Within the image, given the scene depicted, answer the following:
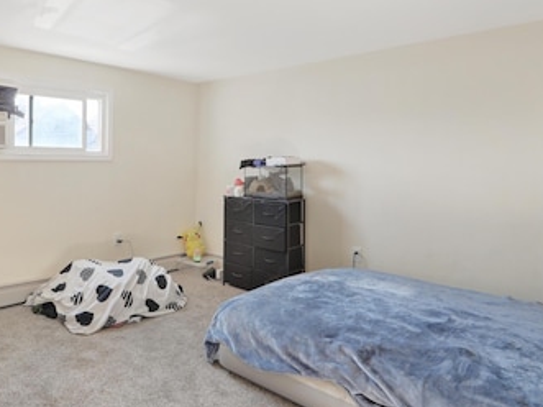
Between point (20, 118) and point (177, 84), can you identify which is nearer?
point (20, 118)

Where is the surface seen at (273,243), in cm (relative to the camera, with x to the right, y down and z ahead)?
(-4, 38, 418)

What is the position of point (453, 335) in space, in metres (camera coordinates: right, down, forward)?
(0.87, 0.65, 2.39)

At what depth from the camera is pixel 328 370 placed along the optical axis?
7.30 feet

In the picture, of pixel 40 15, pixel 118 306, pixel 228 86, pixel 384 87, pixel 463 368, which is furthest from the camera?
pixel 228 86

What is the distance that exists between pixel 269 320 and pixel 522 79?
259 cm

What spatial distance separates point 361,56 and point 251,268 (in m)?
2.34

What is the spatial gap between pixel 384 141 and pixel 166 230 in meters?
2.65

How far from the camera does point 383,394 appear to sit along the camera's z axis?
2.09m

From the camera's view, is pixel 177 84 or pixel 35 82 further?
pixel 177 84

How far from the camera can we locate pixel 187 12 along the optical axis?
105 inches

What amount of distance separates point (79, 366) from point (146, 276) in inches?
42.4

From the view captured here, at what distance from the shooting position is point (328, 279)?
3241 millimetres

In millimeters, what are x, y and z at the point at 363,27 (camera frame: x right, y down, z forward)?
(665, -1369, 3240)

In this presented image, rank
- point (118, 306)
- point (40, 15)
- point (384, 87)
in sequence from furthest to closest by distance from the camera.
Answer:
1. point (384, 87)
2. point (118, 306)
3. point (40, 15)

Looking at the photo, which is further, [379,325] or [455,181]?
[455,181]

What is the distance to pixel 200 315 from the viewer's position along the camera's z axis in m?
3.59

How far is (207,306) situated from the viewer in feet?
12.6

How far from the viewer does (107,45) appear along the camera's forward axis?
10.8 ft

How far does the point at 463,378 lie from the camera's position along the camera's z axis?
2.02m

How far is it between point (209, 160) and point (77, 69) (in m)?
1.96

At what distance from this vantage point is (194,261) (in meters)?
5.05

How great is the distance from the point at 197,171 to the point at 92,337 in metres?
2.72
